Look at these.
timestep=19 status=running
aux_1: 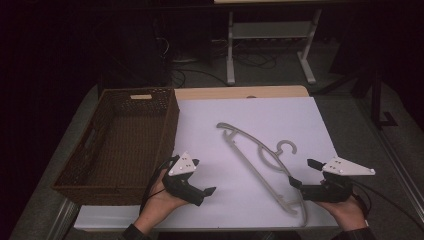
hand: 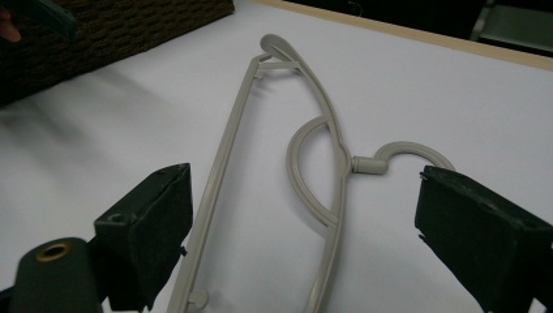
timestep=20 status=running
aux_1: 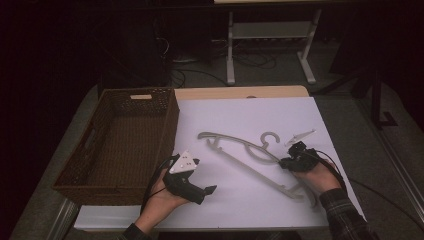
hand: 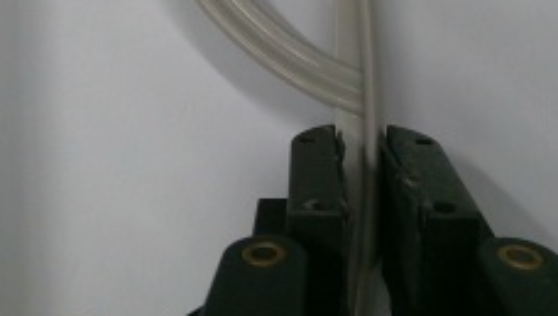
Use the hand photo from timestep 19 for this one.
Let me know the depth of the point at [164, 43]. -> ~16.9 in
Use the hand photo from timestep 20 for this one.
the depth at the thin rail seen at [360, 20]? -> ~3.9 in
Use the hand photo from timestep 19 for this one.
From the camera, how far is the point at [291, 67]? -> ~13.9 in
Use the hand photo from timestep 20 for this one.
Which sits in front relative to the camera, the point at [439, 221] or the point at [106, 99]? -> the point at [439, 221]
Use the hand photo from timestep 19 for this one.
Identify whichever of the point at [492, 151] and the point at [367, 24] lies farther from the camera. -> the point at [367, 24]
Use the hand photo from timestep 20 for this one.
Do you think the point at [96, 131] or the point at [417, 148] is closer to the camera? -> the point at [417, 148]
